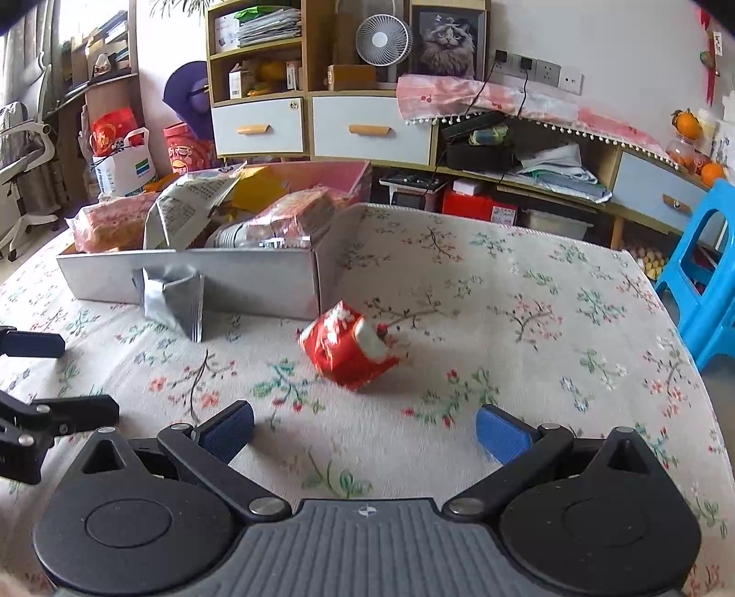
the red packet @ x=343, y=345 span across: 30 millimeters.
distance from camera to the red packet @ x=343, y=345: 139 millimeters.
